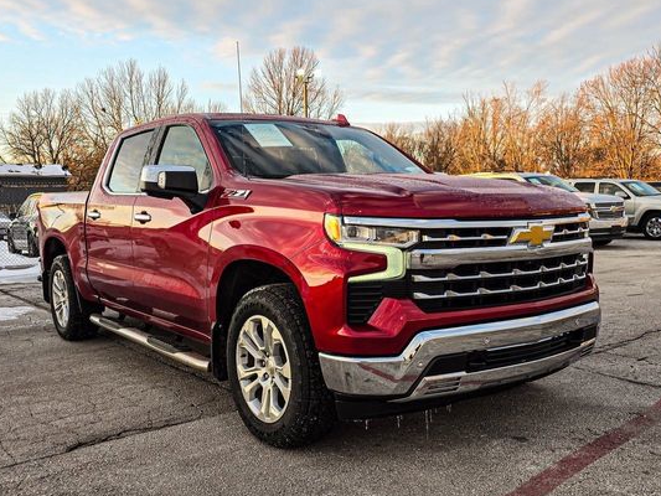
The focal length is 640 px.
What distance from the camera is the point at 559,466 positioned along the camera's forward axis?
306 centimetres

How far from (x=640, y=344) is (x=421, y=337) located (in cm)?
345

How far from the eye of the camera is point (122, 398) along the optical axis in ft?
14.1

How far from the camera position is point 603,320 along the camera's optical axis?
6427 mm

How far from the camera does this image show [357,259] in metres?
2.94

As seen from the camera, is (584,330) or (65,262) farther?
(65,262)

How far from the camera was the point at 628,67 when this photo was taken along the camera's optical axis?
4306 centimetres

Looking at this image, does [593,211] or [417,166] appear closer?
[417,166]

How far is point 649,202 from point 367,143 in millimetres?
15233

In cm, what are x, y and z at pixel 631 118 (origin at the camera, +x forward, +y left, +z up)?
(4353, -2020, 868)

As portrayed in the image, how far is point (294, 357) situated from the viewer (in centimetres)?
313

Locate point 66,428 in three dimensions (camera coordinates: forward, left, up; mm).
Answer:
(3734, 1559, -1064)

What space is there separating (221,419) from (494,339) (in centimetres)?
176

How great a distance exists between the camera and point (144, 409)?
4.06 m

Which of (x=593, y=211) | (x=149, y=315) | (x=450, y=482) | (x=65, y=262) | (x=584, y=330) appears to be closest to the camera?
(x=450, y=482)

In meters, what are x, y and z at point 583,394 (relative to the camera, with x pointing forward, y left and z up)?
(4.16, -1.64, -0.95)

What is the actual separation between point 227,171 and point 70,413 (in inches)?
71.9

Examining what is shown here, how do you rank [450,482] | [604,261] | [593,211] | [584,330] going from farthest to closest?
1. [593,211]
2. [604,261]
3. [584,330]
4. [450,482]

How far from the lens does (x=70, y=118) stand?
59136mm

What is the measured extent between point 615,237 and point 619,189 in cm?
329

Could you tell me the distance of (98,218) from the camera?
5239 millimetres

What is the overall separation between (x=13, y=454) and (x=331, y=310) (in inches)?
75.2

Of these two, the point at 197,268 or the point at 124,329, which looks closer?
the point at 197,268
